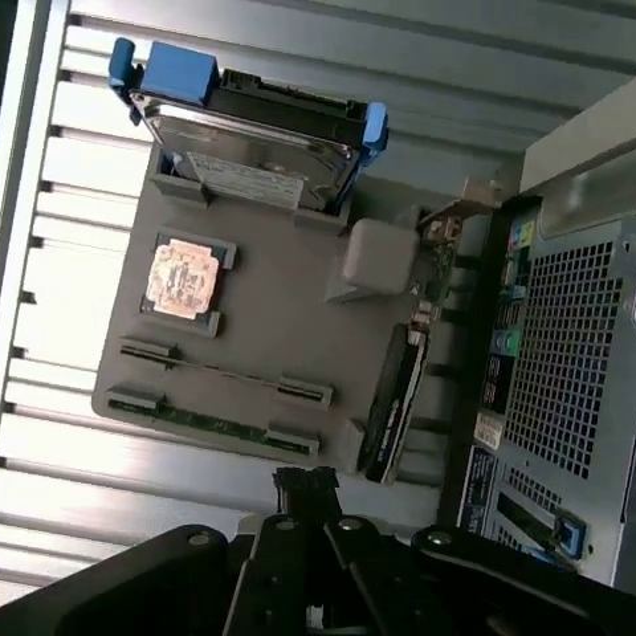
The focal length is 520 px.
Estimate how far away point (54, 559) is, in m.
0.367
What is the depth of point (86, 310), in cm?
36.5
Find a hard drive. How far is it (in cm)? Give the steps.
Position in the image: (280, 146)
Edges: (122, 99), (363, 167)
Apparent span = sqrt((363 - 122)^2 + (167 - 99)^2) = 250 px
Actual span ≈ 11.0 cm
Depth = focal length * actual span / apparent span = 520 * 11.0 / 250 = 22.9 cm
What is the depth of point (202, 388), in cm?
35.7
